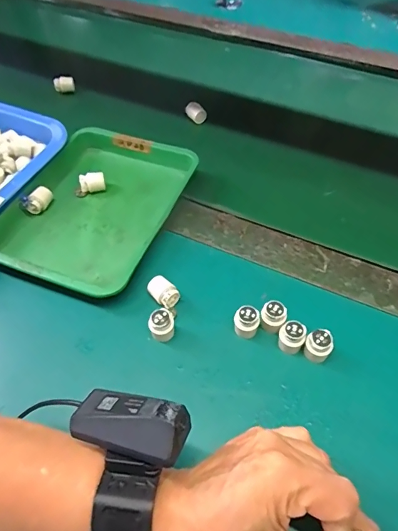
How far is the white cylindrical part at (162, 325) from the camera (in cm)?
34.9
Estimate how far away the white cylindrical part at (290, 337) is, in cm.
34.1
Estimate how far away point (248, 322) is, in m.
0.340
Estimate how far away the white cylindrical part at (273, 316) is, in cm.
35.2
